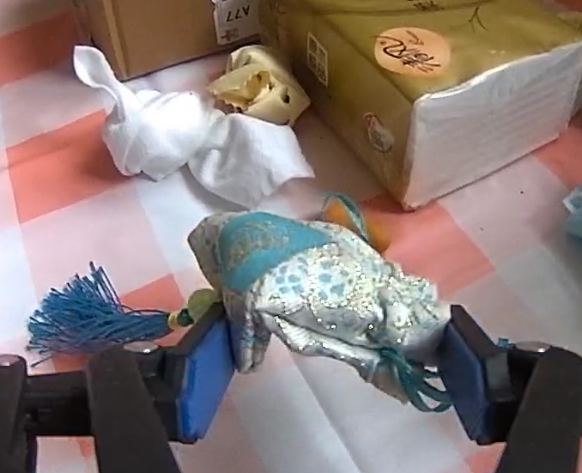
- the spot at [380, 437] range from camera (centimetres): 20.0
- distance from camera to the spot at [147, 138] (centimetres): 25.5
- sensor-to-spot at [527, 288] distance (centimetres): 23.3
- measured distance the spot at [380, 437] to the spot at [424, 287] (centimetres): 7.8
